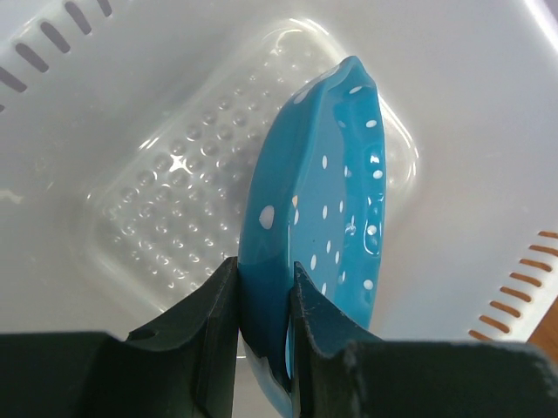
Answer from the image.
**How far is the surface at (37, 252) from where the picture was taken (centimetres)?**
22.2 cm.

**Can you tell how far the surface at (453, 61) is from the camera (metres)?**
0.248 m.

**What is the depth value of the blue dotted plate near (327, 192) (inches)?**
8.1 in.

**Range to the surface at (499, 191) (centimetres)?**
25.7 cm.

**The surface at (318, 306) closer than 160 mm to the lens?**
Yes.

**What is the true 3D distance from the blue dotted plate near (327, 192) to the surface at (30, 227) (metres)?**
0.189 m.

